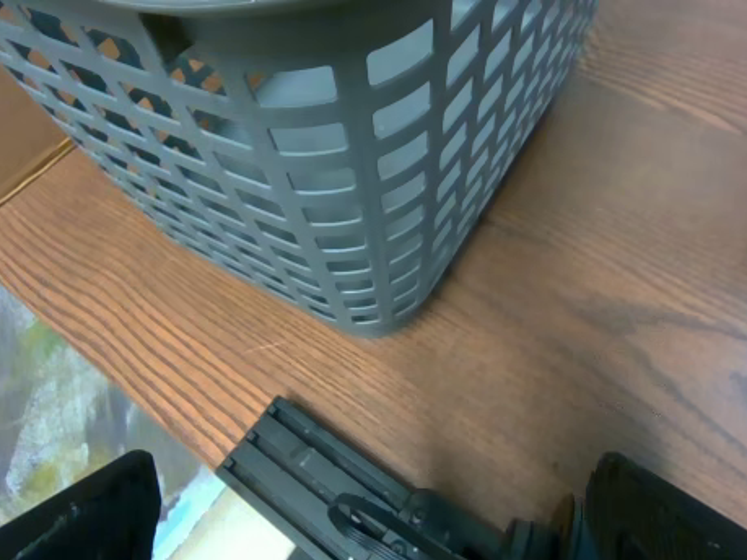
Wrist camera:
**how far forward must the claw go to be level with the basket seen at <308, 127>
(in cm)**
11.1 cm

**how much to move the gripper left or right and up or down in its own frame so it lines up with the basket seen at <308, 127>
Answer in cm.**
left: 1.9 cm and up: 4.5 cm

